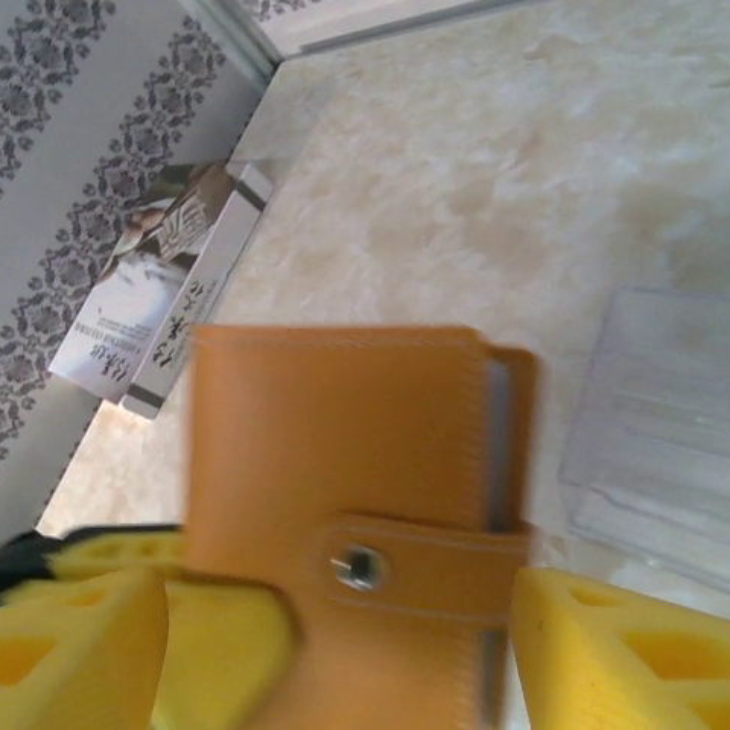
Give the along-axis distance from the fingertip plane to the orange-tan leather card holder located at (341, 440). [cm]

It's 4.0 centimeters.

